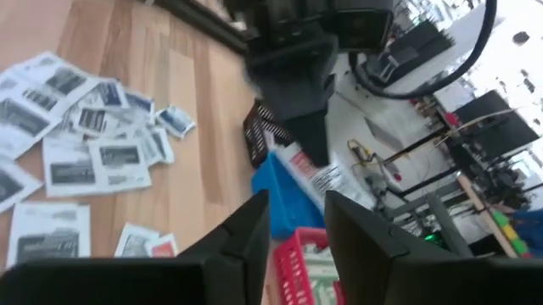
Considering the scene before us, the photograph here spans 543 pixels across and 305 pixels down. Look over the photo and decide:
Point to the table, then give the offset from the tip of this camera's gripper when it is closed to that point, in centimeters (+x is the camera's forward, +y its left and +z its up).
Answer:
[199,161], offset (25.4, 10.5, 0.8)

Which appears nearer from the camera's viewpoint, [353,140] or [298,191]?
[298,191]

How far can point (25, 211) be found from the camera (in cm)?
20.9

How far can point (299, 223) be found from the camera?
43.2cm

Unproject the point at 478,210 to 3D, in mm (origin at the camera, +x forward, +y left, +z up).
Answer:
(2433, -1840, -511)

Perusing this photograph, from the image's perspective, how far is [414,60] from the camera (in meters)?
4.53

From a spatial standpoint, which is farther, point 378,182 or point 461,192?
point 378,182

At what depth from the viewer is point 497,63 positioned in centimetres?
381.9

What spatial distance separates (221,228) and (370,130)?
4.29m

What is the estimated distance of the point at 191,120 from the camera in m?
0.39

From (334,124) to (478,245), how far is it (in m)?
1.83

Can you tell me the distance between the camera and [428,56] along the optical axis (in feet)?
14.44

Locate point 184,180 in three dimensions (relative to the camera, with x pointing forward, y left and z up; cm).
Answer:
(33.1, 10.5, -3.2)

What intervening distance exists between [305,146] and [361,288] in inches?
3.87

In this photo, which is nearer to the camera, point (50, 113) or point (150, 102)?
point (50, 113)

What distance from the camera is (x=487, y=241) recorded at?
96.15 inches

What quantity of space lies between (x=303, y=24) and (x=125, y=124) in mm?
237

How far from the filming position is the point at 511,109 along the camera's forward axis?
2572 mm
